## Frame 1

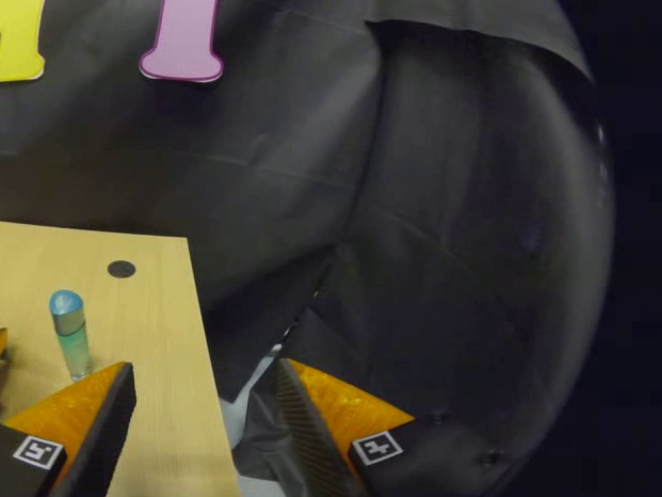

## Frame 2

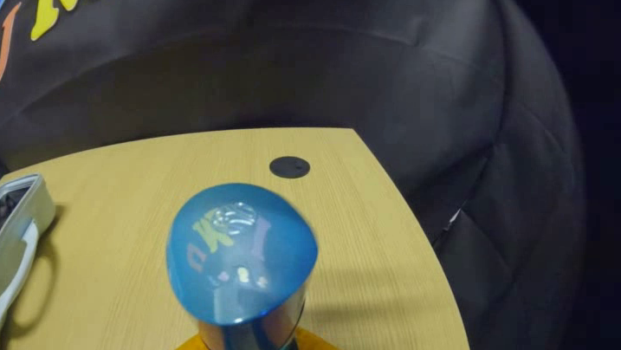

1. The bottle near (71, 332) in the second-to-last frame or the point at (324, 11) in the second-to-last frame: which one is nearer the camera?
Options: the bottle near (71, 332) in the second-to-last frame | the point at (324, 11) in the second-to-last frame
the bottle near (71, 332) in the second-to-last frame
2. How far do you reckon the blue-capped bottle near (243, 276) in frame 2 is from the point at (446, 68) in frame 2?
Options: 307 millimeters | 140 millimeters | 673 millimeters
673 millimeters
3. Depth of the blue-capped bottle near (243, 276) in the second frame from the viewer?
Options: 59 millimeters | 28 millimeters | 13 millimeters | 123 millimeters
59 millimeters
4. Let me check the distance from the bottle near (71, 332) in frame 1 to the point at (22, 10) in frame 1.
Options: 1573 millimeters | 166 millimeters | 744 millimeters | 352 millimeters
744 millimeters
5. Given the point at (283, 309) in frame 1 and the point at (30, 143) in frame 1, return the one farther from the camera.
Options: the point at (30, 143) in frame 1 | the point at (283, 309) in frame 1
the point at (283, 309) in frame 1
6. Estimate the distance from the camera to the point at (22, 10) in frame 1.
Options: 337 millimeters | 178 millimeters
337 millimeters
